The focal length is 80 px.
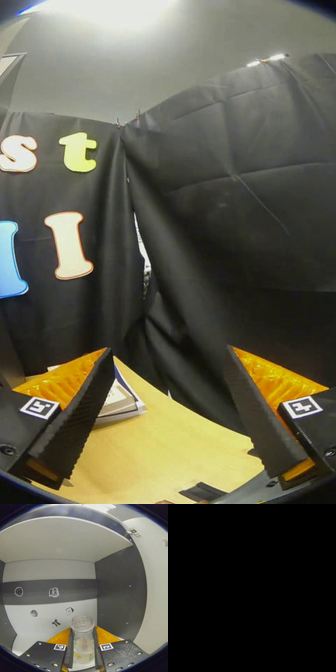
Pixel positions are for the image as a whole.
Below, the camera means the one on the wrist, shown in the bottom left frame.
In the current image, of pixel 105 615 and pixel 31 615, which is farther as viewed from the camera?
pixel 105 615

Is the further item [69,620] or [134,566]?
[69,620]

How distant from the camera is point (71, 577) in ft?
1.171

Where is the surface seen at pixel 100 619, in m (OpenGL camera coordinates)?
(0.098, -0.203, -0.389)

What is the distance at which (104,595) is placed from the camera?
0.363 metres

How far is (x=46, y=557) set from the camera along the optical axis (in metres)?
0.287

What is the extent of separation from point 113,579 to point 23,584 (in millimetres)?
402

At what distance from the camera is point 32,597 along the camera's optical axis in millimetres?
269

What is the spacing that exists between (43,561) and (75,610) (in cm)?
31.8

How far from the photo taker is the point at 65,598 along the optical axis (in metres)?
0.336

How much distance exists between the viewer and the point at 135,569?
0.209 m

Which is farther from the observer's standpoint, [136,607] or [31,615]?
[31,615]

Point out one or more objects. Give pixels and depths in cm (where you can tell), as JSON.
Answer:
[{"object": "shelf", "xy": [57, 539], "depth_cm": 17.1}, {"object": "cabinet", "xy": [120, 592], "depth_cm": 27.8}, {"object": "clear bottle", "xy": [83, 639]}]

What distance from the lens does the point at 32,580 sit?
274mm

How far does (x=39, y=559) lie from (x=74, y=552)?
0.177 metres

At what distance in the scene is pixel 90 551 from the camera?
275 millimetres

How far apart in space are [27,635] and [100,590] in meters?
0.488

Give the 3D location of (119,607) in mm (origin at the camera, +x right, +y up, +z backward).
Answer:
(150, -94, -278)
